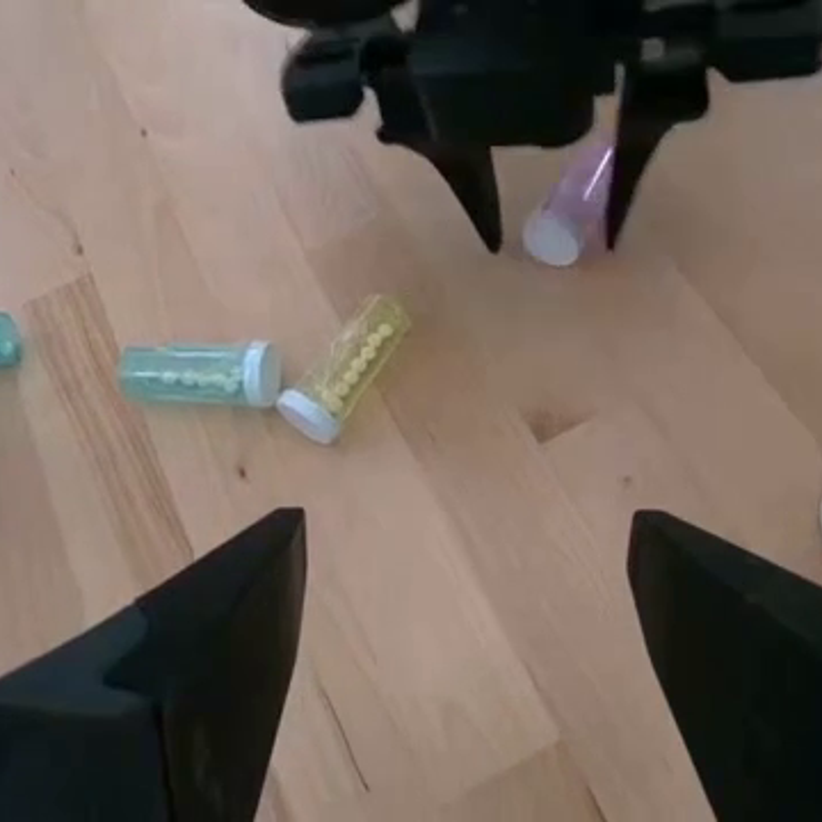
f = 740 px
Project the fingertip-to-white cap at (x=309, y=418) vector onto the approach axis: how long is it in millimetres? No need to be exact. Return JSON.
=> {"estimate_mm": 170}
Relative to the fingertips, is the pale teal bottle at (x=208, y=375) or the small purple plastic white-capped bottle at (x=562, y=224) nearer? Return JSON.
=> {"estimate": "pale teal bottle"}
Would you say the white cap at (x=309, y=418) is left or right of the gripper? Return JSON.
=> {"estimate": "left"}
